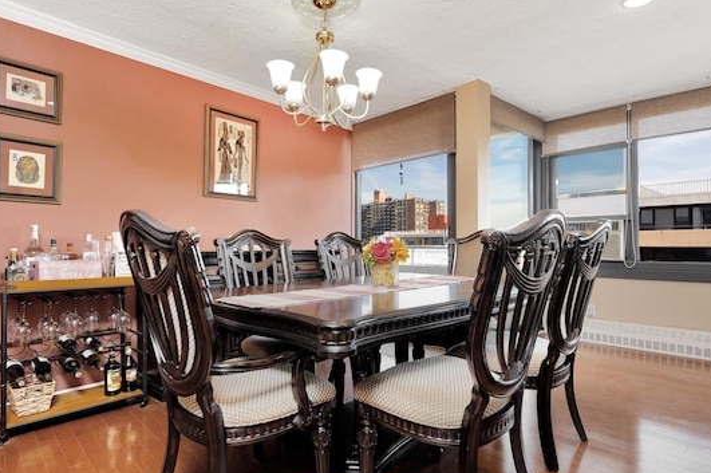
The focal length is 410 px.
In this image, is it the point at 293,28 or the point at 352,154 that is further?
the point at 352,154

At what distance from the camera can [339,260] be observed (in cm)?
300

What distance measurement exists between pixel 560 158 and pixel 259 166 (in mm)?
3305

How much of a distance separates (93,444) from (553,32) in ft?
12.1

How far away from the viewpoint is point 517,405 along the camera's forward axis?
1524 millimetres

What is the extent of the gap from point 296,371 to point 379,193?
3.52 m

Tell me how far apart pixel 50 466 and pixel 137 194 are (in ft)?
5.91

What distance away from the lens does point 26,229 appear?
2531 mm

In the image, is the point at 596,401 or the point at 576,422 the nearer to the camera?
the point at 576,422

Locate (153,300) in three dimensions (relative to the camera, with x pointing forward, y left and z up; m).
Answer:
(1.39, 0.68, -0.22)

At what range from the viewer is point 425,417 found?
1.38 m

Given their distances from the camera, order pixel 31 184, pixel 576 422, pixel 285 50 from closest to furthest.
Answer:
1. pixel 576 422
2. pixel 31 184
3. pixel 285 50

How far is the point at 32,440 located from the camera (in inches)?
84.2

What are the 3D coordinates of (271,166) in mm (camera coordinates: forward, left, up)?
(3964, 810, 668)

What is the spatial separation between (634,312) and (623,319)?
0.12 metres

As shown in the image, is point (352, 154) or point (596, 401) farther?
point (352, 154)

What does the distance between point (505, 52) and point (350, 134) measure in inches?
81.6

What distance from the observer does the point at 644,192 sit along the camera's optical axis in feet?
13.4

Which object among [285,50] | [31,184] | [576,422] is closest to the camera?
[576,422]

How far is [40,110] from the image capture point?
2608mm

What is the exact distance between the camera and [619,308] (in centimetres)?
406

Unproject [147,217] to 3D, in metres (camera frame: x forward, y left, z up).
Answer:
(1.31, 0.66, 0.06)

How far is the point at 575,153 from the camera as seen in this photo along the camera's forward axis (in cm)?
445
